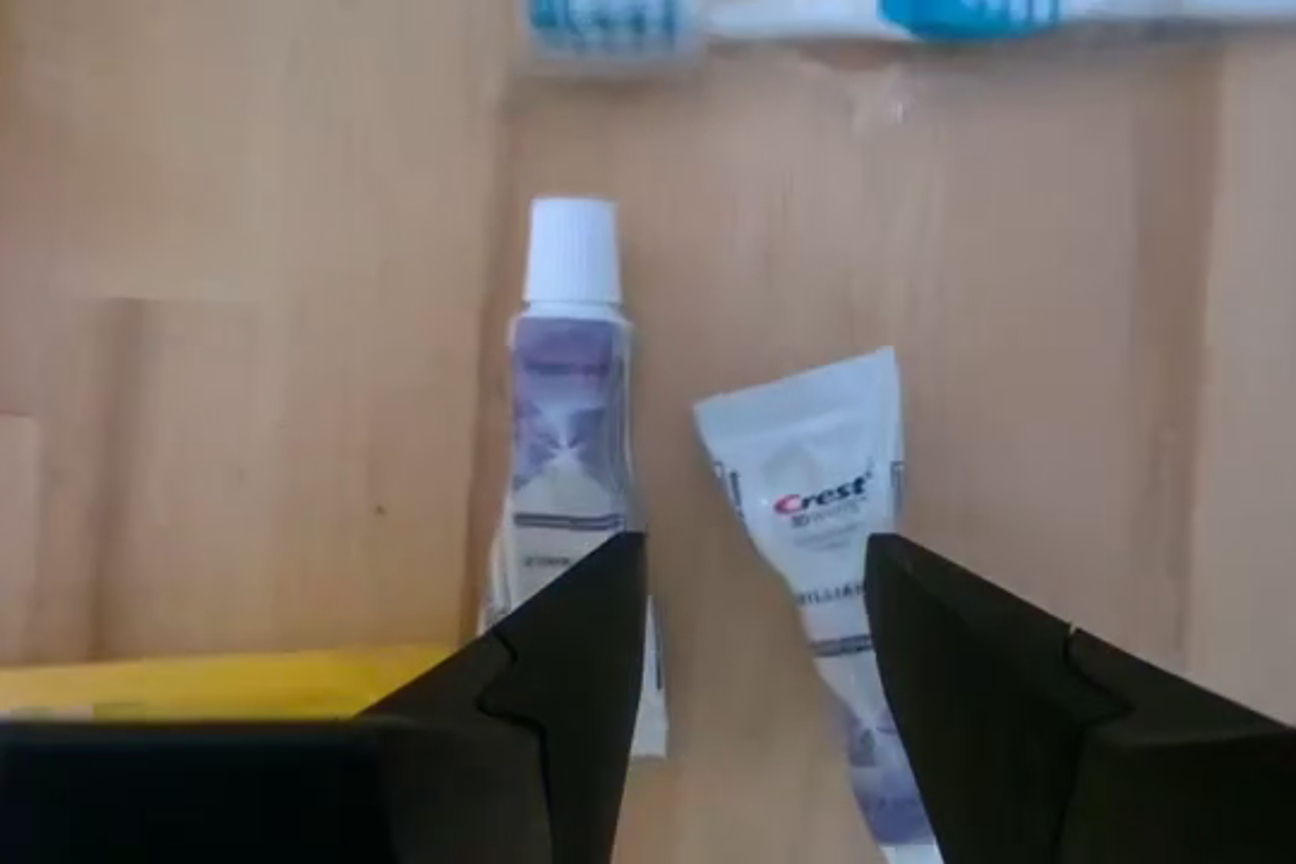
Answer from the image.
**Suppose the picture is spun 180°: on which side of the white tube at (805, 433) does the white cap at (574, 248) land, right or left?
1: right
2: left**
1

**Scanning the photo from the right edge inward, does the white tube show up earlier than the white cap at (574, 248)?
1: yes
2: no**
1

